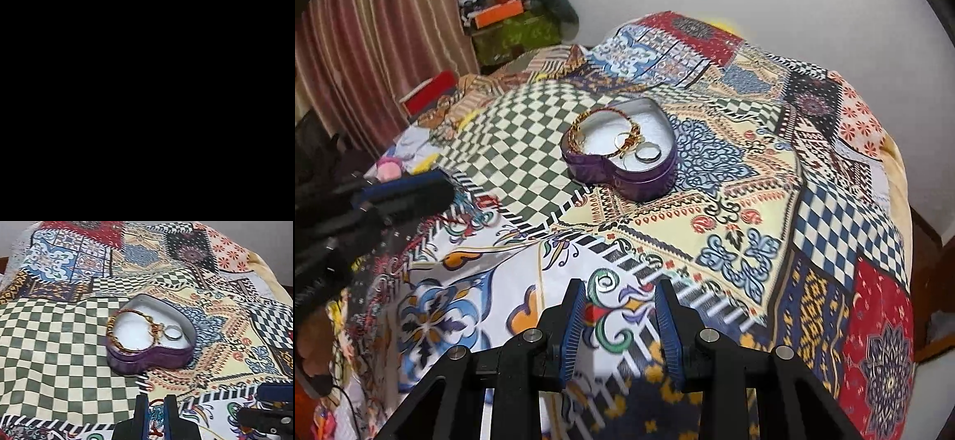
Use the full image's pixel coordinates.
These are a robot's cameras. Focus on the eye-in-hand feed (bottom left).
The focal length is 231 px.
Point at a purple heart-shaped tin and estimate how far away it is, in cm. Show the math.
Location: (153, 358)
Endpoints: (106, 338), (194, 327)
Apparent span = sqrt((194 - 106)^2 + (338 - 327)^2) = 89 px
Actual span ≈ 10.0 cm
Depth = focal length * actual span / apparent span = 231 * 10.0 / 89 = 26.0 cm
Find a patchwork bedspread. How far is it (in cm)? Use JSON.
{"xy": [45, 365], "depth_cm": 22.8}
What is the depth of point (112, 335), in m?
0.245
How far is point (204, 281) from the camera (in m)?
0.463
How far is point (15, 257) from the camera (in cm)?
46.5
